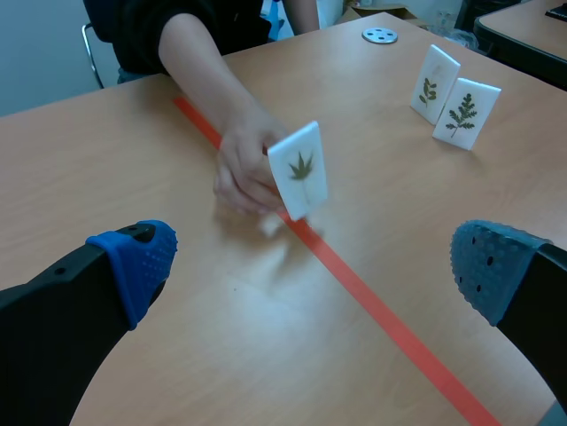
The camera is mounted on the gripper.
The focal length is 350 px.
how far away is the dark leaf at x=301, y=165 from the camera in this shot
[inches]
approximately 12.9 in
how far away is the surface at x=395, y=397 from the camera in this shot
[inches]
approximately 11.3 in
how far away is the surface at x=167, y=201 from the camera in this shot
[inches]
approximately 16.4 in
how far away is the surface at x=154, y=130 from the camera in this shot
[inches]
approximately 19.7 in
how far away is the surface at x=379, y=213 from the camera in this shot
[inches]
approximately 16.3 in
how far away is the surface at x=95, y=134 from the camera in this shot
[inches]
approximately 19.4 in
